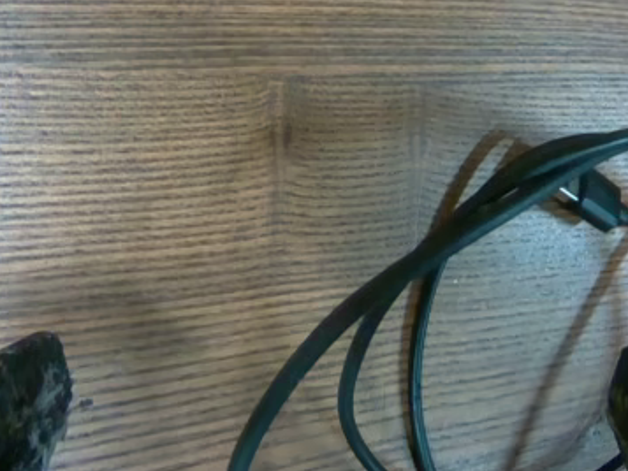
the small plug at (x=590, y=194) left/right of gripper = right
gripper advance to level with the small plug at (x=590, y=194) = 7.2 cm
